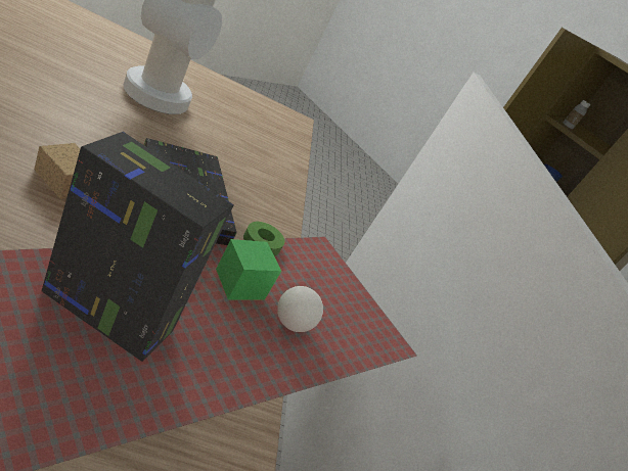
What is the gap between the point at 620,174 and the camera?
5.664 feet

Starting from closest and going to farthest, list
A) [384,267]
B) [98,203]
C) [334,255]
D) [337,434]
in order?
1. [98,203]
2. [334,255]
3. [337,434]
4. [384,267]

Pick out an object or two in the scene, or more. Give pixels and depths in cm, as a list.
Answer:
- box (132, 242): 56.0 cm
- ball (300, 309): 75.1 cm
- block (248, 270): 75.1 cm

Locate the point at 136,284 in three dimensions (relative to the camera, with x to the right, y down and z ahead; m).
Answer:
(-0.193, 0.053, 0.583)

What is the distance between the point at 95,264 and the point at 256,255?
0.247 m

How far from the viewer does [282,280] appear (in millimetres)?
871

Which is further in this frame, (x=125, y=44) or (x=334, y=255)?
(x=125, y=44)

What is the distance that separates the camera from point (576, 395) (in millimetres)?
662

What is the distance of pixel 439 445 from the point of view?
881 mm

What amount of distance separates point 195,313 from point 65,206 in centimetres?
23.3

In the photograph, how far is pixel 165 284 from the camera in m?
0.569

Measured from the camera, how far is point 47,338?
23.52 inches

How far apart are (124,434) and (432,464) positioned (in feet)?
1.748

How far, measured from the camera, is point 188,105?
1.158 metres

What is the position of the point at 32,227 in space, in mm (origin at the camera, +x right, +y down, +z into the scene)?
(-374, -11, 712)

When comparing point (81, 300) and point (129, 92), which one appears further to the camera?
point (129, 92)

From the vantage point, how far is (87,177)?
545mm

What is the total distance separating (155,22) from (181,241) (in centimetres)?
66.9
